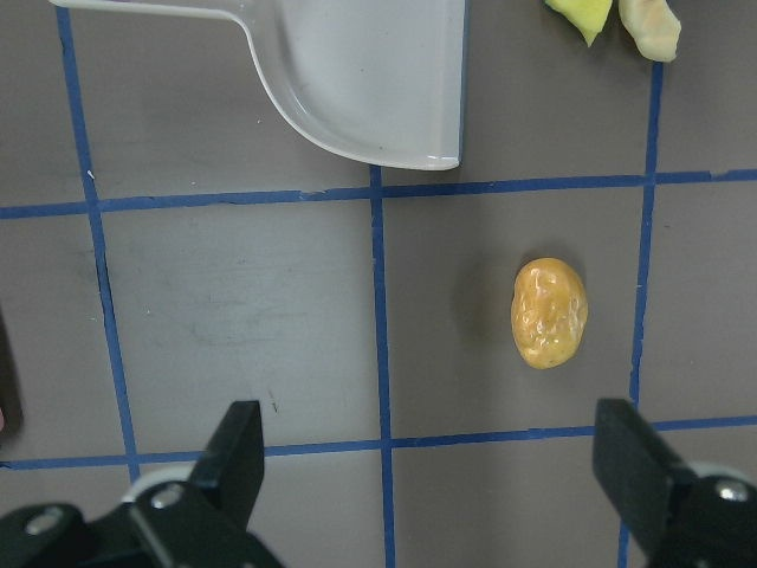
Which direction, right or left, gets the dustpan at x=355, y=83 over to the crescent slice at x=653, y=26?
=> right
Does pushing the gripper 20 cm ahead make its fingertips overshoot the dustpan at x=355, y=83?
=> nope
